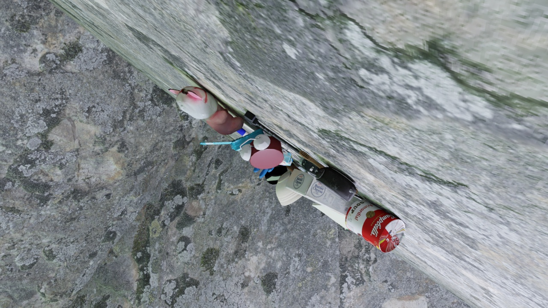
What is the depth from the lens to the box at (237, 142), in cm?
116.8
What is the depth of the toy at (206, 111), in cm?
113.8
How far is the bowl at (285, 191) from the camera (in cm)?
138.2
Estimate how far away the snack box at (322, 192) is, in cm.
103.1
